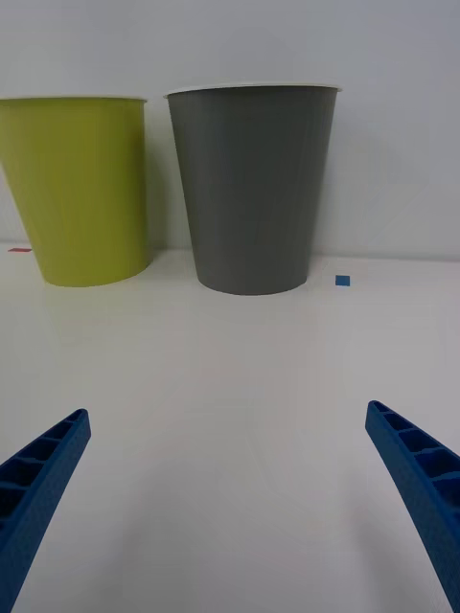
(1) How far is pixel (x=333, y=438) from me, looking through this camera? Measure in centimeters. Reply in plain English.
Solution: Estimated at 25.2 centimeters.
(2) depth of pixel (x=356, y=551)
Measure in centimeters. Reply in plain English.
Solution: 18.5 centimeters or so.
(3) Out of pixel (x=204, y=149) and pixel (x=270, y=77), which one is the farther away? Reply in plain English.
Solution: That would be pixel (x=270, y=77).
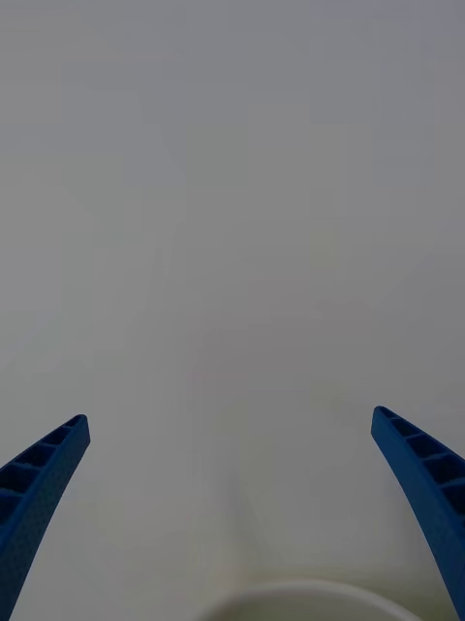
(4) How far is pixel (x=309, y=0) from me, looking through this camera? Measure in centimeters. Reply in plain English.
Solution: Estimated at 22.7 centimeters.
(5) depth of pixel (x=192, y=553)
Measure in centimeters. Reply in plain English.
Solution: 25.7 centimeters or so.
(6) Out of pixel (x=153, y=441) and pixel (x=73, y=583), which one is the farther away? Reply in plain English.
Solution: That would be pixel (x=73, y=583).
